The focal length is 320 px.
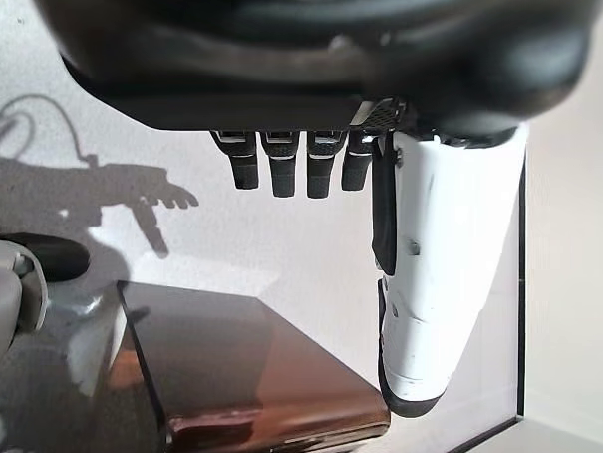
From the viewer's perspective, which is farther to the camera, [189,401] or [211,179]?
[211,179]

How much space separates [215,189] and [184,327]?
313 millimetres

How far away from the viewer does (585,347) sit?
1295mm

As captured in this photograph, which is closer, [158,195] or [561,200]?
[158,195]

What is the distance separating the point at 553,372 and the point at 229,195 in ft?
5.174

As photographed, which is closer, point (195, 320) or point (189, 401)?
point (189, 401)

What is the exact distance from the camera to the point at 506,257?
4.814 feet

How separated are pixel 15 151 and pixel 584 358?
1.878 meters

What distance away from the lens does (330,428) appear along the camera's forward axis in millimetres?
313

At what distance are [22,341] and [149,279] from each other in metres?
0.184

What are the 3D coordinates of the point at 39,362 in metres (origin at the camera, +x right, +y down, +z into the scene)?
(-0.382, 0.198, 0.478)

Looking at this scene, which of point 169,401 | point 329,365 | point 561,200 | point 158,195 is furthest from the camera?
point 561,200

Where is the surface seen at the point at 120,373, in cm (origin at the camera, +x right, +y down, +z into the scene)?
(-29.7, 24.1, 53.9)

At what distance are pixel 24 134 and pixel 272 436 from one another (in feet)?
1.789

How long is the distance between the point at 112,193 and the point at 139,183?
0.151 feet

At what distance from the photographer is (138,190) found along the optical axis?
0.574 metres

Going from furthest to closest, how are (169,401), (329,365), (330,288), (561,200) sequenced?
(561,200) → (330,288) → (329,365) → (169,401)

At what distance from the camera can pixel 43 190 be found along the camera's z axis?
1.624ft

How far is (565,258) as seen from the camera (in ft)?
4.414

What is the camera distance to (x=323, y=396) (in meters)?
0.336

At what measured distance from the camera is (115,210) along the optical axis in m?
0.551

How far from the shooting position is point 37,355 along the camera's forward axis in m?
0.478

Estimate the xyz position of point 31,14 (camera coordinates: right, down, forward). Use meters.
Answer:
(-0.420, -0.330, 0.492)
